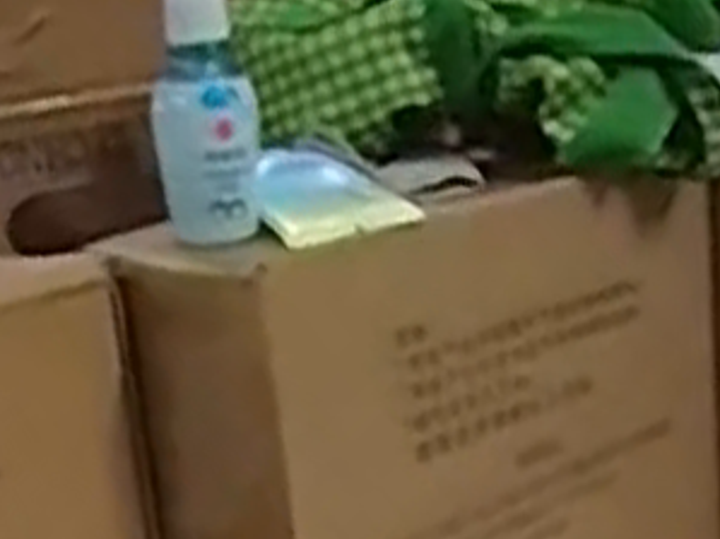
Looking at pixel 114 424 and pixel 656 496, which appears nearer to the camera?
pixel 114 424

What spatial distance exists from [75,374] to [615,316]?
25.0 centimetres

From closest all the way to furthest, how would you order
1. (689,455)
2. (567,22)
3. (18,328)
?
(18,328), (567,22), (689,455)

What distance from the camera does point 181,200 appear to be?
26.01 inches

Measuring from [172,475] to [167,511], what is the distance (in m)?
0.015

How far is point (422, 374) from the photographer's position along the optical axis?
669 mm

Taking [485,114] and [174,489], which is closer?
[174,489]

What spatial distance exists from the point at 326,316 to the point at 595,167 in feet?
0.573

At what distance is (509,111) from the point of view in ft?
2.503

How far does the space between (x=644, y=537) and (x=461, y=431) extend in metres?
0.137

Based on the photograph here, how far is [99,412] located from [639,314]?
258 millimetres

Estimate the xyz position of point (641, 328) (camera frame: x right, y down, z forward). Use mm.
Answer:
(122, 26, 772)

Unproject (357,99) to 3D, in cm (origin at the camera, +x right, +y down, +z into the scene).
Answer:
(-0.1, -7.2, 75.6)

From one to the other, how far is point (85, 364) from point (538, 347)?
7.70 inches

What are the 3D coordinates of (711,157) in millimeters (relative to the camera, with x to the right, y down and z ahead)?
(147, -47, 750)

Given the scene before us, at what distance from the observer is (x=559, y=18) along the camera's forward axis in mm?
729

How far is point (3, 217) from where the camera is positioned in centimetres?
84.1

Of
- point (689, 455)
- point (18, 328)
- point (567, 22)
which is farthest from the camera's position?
point (689, 455)

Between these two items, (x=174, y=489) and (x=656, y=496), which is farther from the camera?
(x=656, y=496)

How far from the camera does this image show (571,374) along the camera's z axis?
2.424 feet

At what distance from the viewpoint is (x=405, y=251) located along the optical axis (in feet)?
2.166

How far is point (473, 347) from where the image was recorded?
0.691 meters

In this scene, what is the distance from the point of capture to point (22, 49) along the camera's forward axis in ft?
2.687
